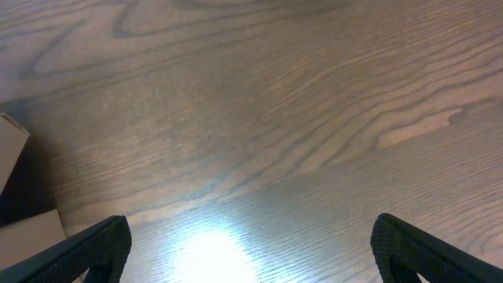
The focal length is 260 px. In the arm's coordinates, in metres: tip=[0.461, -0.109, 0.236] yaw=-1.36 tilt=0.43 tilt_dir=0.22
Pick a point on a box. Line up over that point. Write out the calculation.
Box: at (14, 134)
Spot straight below the gripper: (250, 167)
Error right in the picture: about -0.298 m
Error up in the picture: about 0.041 m
Picture right, in the arm's axes = (cos(yaw), sin(yaw)) = (cos(-1.36), sin(-1.36)) = (0.209, -0.978)
Picture up, in the arm's axes = (-sin(yaw), cos(yaw)) = (0.978, 0.209)
Move = error right * picture right + error up * picture up = -0.298 * (0.209, -0.978) + 0.041 * (0.978, 0.209) = (-0.022, 0.300) m
New position = tip + move = (0.461, -0.109) + (-0.022, 0.300) = (0.439, 0.191) m
Distance to move = sqrt((-0.022)^2 + 0.300^2) = 0.301 m
Lined up already (within 0.02 m)? 0.301 >= 0.02, so no
